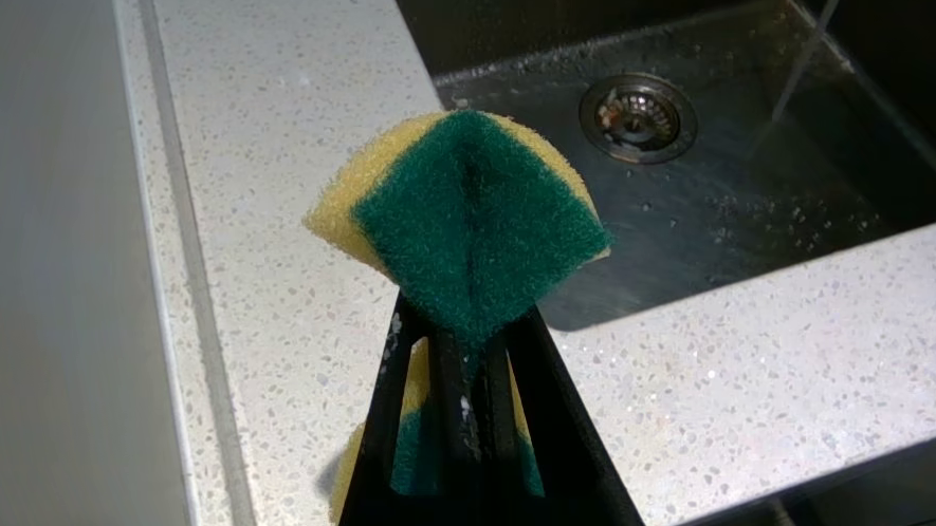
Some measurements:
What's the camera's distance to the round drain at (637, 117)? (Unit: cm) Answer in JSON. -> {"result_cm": 70.7}
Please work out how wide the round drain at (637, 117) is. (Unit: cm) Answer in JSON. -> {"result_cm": 11.8}
